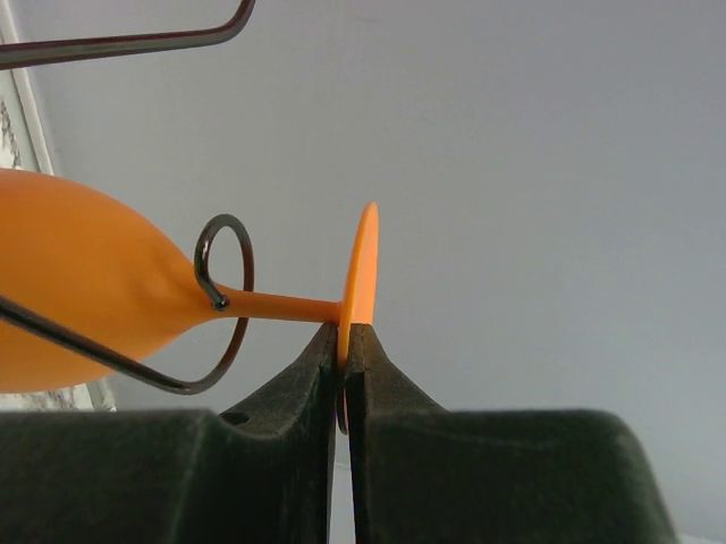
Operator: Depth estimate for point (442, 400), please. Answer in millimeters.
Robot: 536 millimeters
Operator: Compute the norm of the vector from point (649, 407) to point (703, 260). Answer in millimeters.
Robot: 177 millimeters
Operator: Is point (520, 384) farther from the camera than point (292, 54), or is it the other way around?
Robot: point (520, 384)
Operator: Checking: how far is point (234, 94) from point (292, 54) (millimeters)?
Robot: 67 millimeters
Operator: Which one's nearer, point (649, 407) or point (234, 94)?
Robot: point (234, 94)
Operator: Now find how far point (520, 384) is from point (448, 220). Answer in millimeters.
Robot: 213 millimeters
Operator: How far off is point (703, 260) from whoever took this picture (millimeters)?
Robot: 404 millimeters
